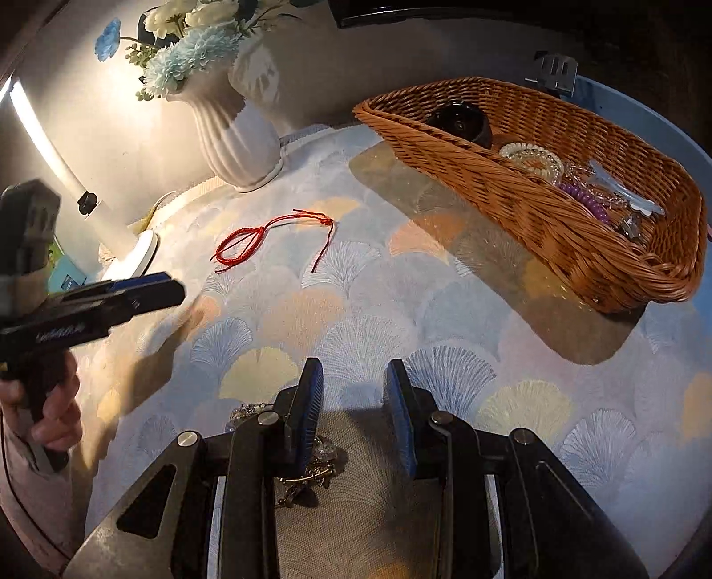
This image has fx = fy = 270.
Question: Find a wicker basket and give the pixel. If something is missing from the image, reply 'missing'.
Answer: (490, 178)

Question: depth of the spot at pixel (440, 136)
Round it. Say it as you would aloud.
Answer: fourteen centimetres

